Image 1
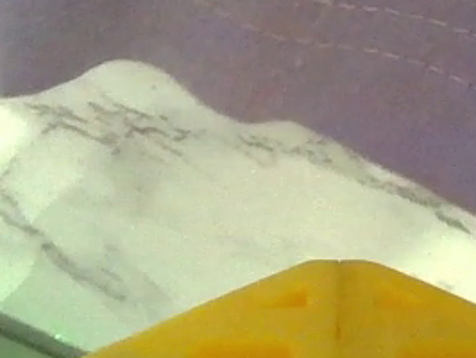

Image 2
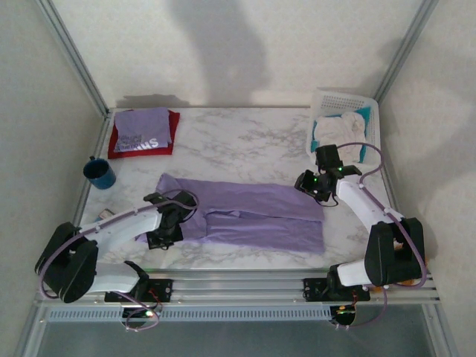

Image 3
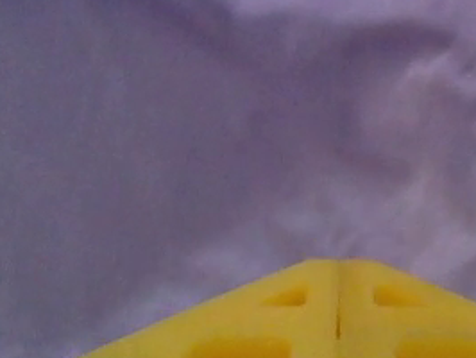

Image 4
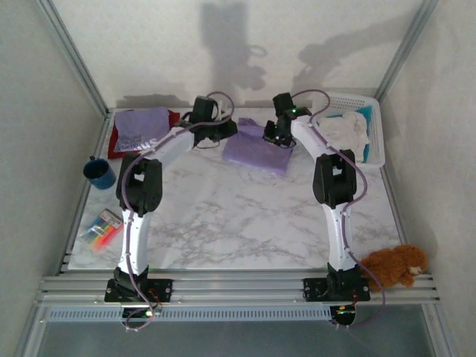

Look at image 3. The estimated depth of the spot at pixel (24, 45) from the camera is 0.182 metres.
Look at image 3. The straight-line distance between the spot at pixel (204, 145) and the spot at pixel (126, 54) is 0.034 metres.
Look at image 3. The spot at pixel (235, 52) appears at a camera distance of 0.207 metres.
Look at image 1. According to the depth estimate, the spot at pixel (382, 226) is 0.119 metres from the camera.
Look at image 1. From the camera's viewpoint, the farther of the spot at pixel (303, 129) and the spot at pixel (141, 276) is the spot at pixel (141, 276).
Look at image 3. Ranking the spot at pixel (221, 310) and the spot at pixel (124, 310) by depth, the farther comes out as the spot at pixel (124, 310).
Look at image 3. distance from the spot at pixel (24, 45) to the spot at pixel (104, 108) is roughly 0.026 metres
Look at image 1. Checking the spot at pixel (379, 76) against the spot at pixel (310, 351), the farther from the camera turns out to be the spot at pixel (379, 76).
